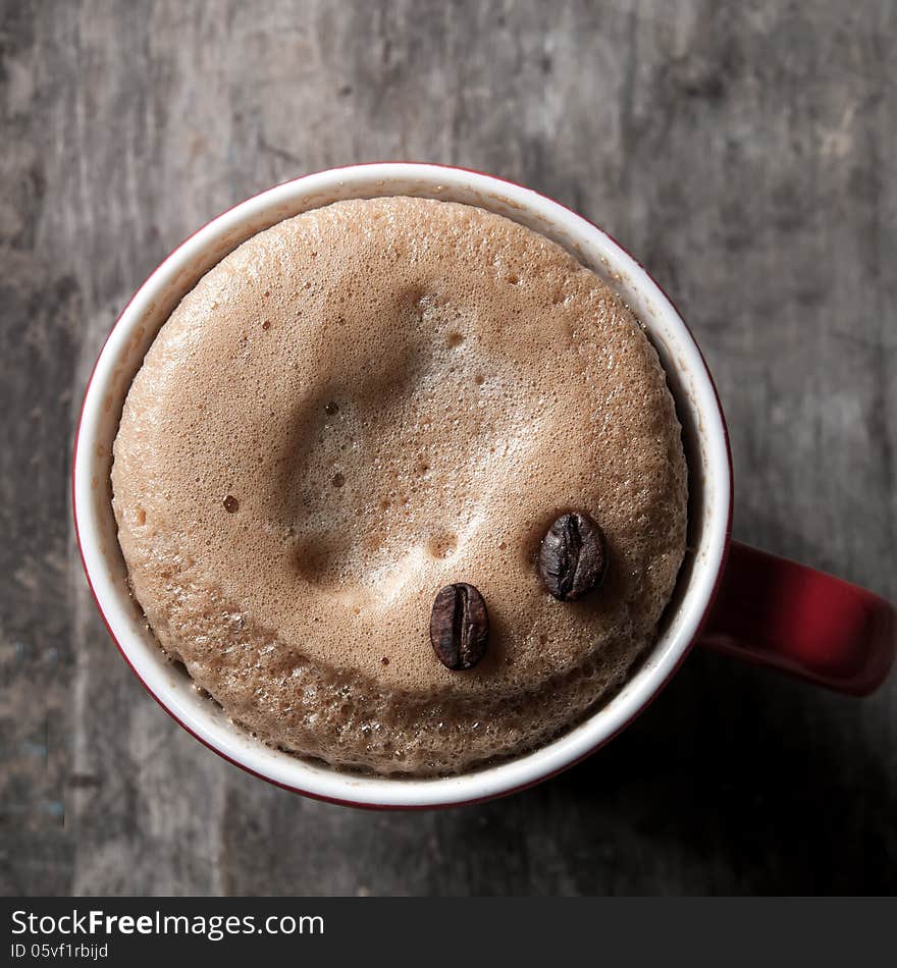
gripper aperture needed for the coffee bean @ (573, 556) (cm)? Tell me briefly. That'd be about 0.8 cm.
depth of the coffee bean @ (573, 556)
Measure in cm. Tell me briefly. Somewhere near 20.5 cm.
